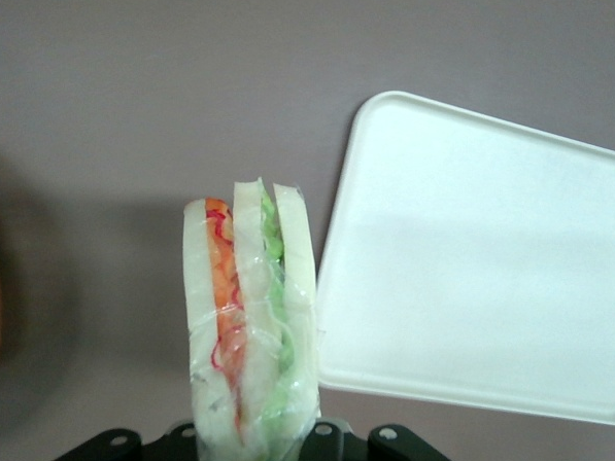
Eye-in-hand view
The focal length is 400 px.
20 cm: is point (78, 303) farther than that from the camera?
yes
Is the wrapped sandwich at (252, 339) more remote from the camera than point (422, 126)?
no
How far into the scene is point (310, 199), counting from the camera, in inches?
13.3
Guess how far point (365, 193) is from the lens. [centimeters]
34.0
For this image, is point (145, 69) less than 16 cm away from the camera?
no
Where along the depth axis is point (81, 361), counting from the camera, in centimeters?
33.8
